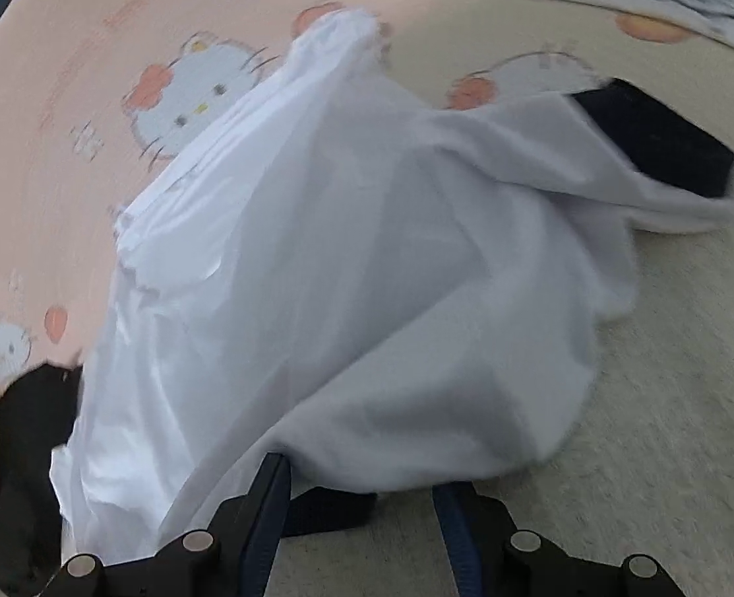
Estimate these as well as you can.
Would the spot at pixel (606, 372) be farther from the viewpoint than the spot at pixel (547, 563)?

yes

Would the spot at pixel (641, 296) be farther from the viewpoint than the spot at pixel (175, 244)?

no

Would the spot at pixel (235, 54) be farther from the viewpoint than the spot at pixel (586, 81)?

yes

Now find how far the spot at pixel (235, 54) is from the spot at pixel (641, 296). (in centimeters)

49.8 centimeters

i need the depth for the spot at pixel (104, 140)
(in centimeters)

43.3 centimeters

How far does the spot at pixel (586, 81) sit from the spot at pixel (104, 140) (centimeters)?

53.9 centimeters

